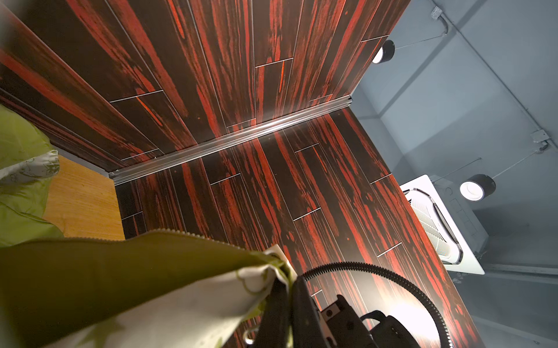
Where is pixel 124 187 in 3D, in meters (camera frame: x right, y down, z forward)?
(-0.548, 0.032, 0.653)

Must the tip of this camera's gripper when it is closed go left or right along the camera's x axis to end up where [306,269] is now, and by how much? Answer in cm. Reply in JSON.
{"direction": "right", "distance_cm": 6.3}

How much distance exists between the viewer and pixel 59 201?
0.404 m

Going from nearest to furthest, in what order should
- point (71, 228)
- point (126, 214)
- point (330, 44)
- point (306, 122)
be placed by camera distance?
point (71, 228)
point (330, 44)
point (126, 214)
point (306, 122)

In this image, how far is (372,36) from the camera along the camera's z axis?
1.962 ft

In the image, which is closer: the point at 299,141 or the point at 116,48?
the point at 116,48

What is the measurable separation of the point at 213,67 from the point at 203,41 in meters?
0.063

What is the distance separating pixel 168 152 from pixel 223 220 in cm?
29.3

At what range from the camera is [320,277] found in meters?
0.652

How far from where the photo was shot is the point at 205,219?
2.159 feet

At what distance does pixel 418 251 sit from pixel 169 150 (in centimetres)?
95.3

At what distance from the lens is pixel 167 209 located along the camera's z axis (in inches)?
25.63

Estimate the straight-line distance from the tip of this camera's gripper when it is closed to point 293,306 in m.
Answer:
0.017

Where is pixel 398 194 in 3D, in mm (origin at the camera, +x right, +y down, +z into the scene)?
(439, 62, 781)

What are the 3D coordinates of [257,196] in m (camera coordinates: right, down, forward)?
(-0.111, 0.064, 0.706)

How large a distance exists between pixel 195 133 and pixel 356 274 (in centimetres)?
70.2

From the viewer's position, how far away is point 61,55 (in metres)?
0.322

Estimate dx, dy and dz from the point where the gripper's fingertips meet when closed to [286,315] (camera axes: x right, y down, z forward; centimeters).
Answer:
(0.0, -0.3, -2.1)

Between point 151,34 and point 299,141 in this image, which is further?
point 299,141

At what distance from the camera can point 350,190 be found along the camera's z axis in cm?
75.9

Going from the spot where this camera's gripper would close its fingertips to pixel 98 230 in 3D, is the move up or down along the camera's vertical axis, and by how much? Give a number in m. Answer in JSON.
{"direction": "down", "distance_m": 0.069}

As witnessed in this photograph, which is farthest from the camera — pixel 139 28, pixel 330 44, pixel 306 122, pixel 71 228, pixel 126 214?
pixel 306 122

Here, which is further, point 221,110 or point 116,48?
point 221,110

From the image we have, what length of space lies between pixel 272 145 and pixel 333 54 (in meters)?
0.358

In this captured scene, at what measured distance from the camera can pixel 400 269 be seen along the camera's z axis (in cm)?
69.5

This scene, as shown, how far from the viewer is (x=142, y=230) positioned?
0.621m

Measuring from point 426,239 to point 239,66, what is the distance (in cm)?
84.1
